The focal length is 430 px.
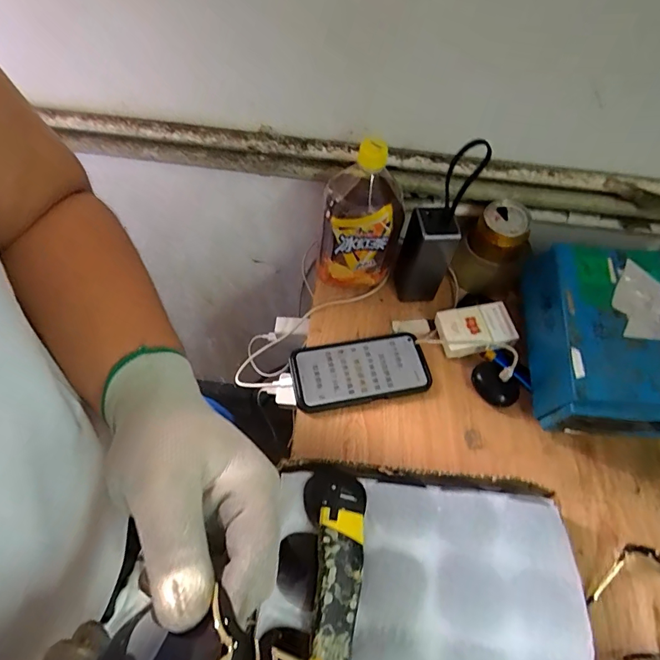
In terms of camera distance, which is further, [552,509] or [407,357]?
[407,357]

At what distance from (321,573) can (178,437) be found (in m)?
0.208

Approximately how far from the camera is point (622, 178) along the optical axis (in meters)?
0.525

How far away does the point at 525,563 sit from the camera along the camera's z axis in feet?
1.234

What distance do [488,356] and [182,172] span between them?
481mm

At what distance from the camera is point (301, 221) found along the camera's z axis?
719 mm

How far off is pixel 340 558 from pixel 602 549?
11.45 inches

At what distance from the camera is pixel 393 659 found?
13.46 inches

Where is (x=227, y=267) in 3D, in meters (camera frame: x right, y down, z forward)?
(-0.189, -0.117, 0.796)

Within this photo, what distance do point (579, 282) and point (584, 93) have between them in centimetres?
21.4

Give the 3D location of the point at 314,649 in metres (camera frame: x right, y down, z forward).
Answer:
(-0.011, 0.238, 0.327)

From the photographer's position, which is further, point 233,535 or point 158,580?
point 233,535

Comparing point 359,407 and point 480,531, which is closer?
point 480,531

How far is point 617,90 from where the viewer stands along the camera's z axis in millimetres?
451

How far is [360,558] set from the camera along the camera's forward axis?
0.364 meters

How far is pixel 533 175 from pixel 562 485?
0.365 m

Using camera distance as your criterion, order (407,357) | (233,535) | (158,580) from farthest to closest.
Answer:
(407,357) > (233,535) > (158,580)

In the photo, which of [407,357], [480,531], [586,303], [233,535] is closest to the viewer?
[233,535]

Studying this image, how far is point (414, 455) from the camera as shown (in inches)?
19.36

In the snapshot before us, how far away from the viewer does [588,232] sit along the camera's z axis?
612 millimetres

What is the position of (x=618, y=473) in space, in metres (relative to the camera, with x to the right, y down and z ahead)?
(0.325, 0.162, 0.491)

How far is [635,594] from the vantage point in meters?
0.429

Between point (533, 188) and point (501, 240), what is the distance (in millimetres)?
83
